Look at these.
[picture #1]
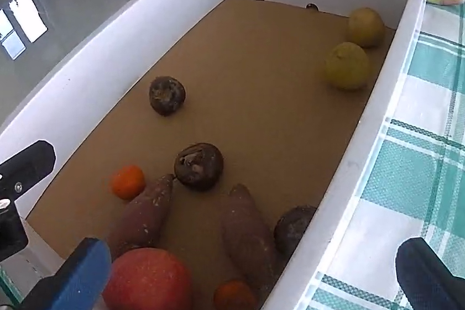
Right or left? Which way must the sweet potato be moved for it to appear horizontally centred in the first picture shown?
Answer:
Right
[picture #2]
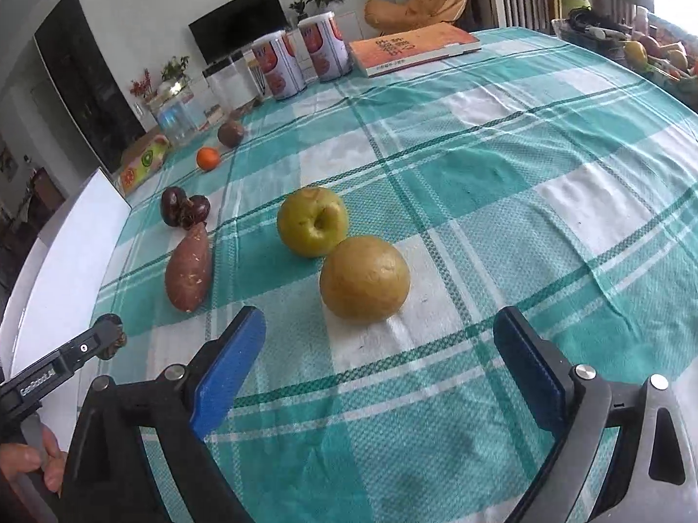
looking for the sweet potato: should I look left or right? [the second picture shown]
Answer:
Left
